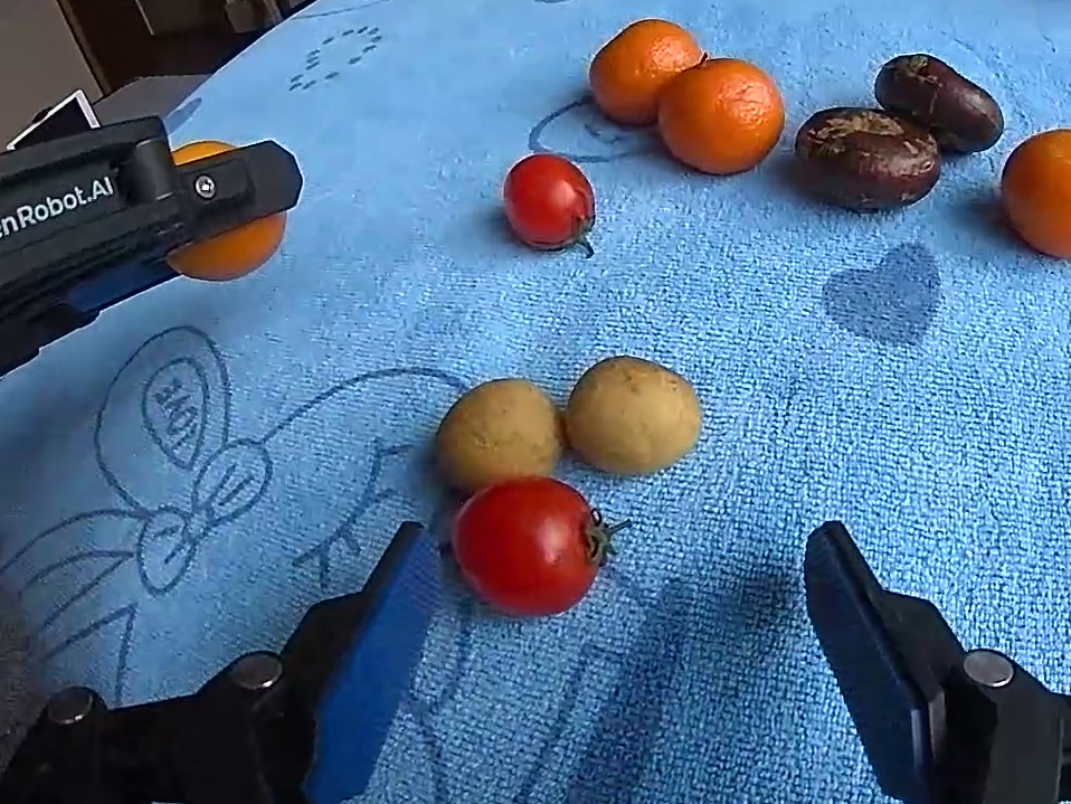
1. If y grows downward from the top of the photo, does the orange at [1068, 185] have a bigger y than the tomato at [527, 544]?
no
2. Suppose a robot drags the orange at [1068, 185] a little to the left. Relative to the image, is that away from the centre or toward the centre?
toward the centre
3. Would moving the tomato at [527, 544] leftward in the camera view bring it horizontally closer to the orange at [1068, 185]?
no
